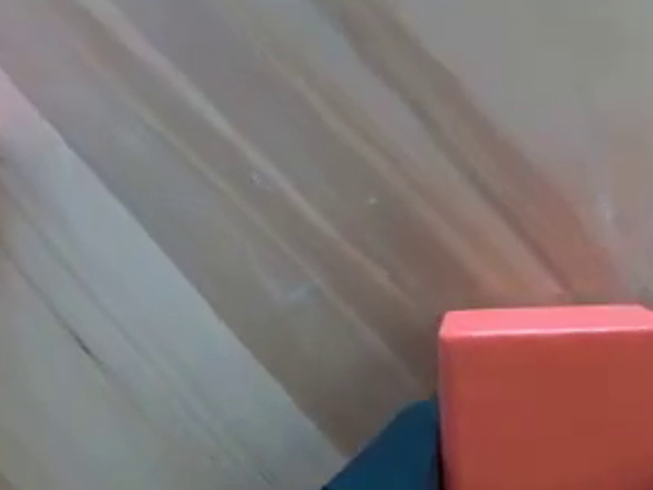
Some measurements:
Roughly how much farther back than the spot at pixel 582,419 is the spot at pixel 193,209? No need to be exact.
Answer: 48 mm
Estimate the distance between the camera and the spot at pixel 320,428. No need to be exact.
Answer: 120 mm
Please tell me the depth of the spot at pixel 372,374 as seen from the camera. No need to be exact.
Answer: 119 mm
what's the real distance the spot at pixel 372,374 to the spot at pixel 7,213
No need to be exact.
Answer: 65 mm
